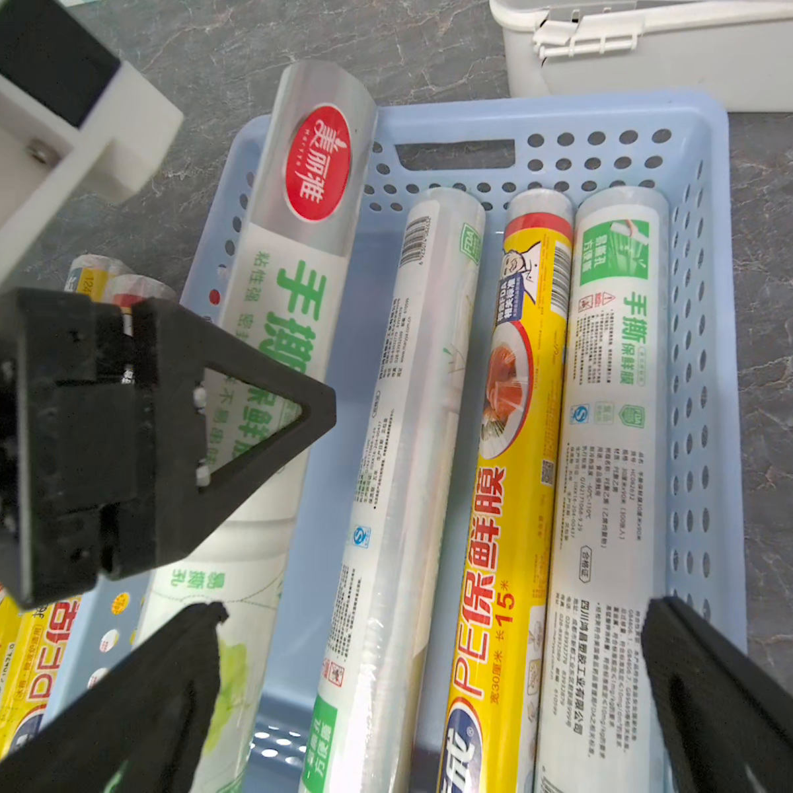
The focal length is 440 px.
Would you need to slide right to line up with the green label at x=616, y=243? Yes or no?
Yes.
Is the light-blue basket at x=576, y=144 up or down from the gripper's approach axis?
up
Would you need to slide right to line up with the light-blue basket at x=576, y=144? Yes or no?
Yes.
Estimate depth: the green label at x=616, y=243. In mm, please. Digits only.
226
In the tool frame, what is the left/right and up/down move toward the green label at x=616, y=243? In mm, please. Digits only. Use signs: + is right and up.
[94, 47]
